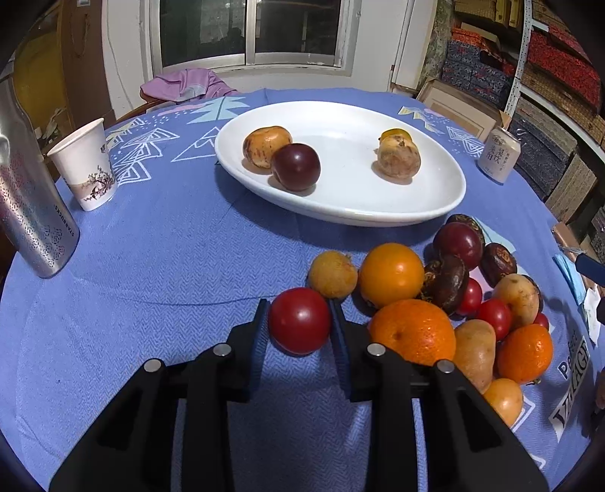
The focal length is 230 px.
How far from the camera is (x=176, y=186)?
19.9 cm

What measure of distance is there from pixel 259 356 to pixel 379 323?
56 mm

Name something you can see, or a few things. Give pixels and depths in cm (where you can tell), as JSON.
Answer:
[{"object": "dark plum", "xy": [296, 167], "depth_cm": 16.1}, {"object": "drink can", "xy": [499, 155]}, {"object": "red tomato", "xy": [300, 321], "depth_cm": 10.2}, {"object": "steel bottle", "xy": [30, 212]}, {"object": "white oval plate", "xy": [378, 204], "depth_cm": 18.5}, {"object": "paper cup", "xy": [85, 167]}]

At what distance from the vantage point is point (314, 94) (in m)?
0.426

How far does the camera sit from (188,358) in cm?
10.6

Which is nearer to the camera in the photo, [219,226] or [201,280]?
[201,280]

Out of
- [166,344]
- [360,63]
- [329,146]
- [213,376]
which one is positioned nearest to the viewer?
[213,376]

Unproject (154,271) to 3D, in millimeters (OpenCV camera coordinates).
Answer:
(-101, 15, 139)

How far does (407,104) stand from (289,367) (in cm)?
62.4

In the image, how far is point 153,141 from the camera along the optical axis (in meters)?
0.265

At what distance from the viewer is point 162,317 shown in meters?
0.119

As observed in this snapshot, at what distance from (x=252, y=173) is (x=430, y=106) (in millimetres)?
1498

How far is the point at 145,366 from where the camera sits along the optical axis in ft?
0.201

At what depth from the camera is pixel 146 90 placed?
64.9 cm

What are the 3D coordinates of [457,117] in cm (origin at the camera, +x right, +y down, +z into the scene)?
(90.1, -75.1, 93.1)

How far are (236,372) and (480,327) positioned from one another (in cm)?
12.0

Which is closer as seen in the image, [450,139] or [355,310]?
[355,310]

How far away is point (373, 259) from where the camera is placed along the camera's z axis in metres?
0.121
